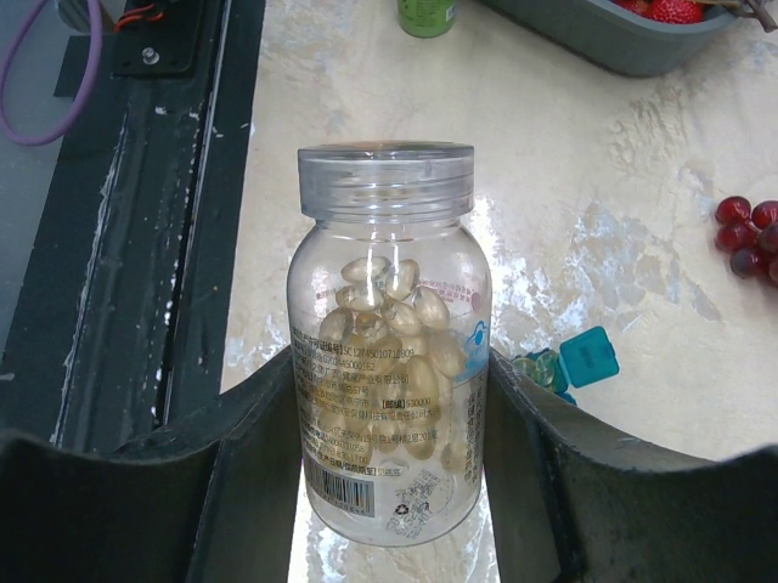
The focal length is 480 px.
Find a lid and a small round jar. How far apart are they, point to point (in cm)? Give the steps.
Lid: pixel (358, 181), depth ≈ 9.4 cm
Small round jar: pixel (390, 284), depth ≈ 9.9 cm
Difference across the image ≈ 2.1 cm
Depth difference = 9.9 − 9.4 = 0.5 cm
Straight-line distance = √(difference across the image² + depth difference²) = √(2.1² + 0.5²) = 2.2 cm
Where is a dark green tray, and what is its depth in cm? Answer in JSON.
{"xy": [633, 45], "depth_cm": 34.4}
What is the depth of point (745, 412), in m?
0.299
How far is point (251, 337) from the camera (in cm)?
33.0
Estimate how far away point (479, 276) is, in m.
0.110
